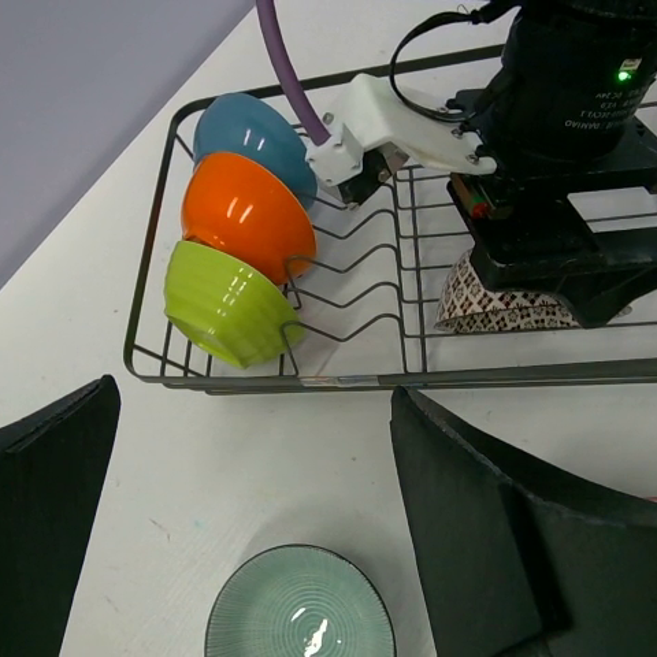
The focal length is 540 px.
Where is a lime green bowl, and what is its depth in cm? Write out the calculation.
Location: (223, 304)
Edge pixels: (168, 269), (286, 347)
Size in the image = √((286 − 168)² + (347 − 269)²) = 141 px
Real size ≈ 9.7 cm
Depth = focal length × real size ÷ size in the image = 540 × 9.7 ÷ 141 = 37.1 cm
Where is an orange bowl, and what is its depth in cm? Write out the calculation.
Location: (238, 208)
Edge pixels: (189, 184), (316, 249)
Size in the image = √((316 − 189)² + (249 − 184)²) = 143 px
Real size ≈ 10.4 cm
Depth = focal length × real size ÷ size in the image = 540 × 10.4 ÷ 143 = 39.3 cm
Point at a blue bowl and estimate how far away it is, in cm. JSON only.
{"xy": [238, 123], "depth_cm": 39.4}
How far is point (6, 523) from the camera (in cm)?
8.9
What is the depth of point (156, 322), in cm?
49.9
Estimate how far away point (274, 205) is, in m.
0.366
